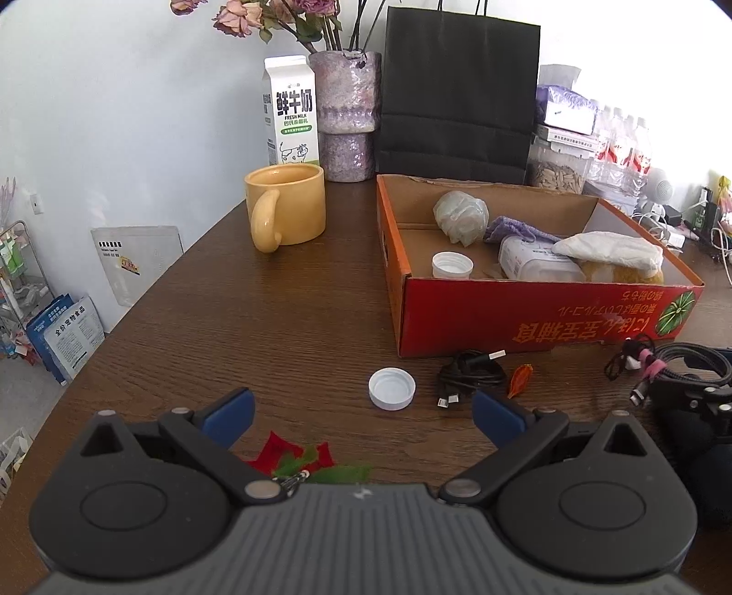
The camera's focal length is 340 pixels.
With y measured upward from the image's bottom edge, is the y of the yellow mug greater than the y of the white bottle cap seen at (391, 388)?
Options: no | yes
yes
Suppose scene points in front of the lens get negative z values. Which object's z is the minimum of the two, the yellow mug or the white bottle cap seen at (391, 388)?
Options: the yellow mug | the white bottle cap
the yellow mug
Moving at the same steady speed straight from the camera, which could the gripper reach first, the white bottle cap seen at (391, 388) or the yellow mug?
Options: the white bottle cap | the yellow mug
the white bottle cap
